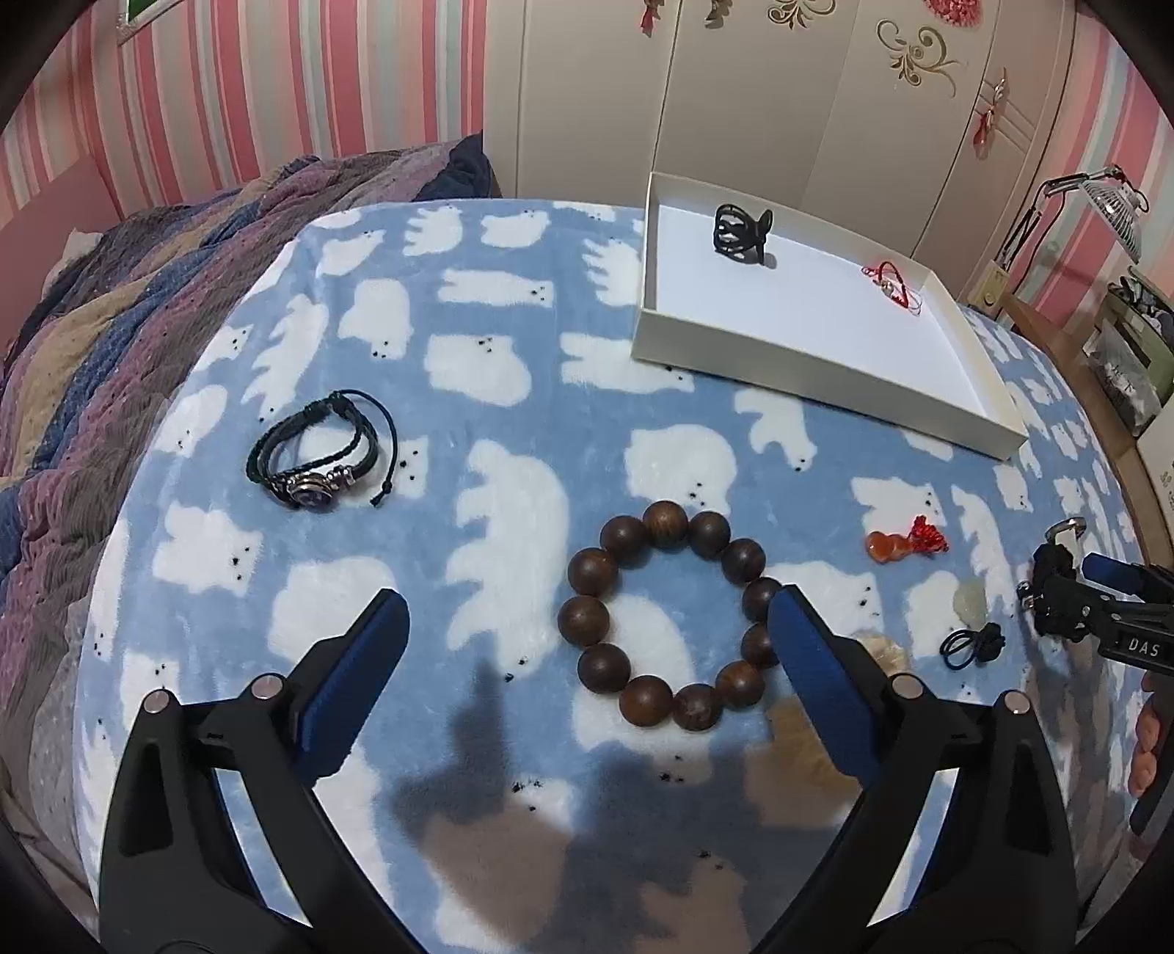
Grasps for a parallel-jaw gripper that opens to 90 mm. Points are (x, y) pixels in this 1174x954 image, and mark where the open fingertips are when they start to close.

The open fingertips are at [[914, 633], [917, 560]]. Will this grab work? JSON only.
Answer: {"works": false, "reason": "misses"}

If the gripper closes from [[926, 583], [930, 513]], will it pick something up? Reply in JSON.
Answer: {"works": true}

